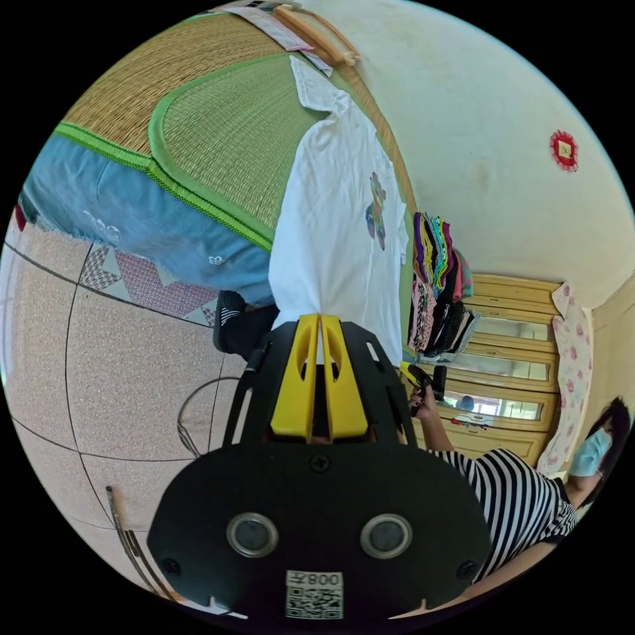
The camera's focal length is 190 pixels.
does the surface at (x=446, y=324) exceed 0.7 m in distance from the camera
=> Yes.
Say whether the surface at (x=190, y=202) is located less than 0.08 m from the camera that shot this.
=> No.
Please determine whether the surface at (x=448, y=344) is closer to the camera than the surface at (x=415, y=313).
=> No.
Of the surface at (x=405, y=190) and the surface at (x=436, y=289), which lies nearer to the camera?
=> The surface at (x=405, y=190).
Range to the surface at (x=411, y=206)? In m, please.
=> Roughly 1.18 m.
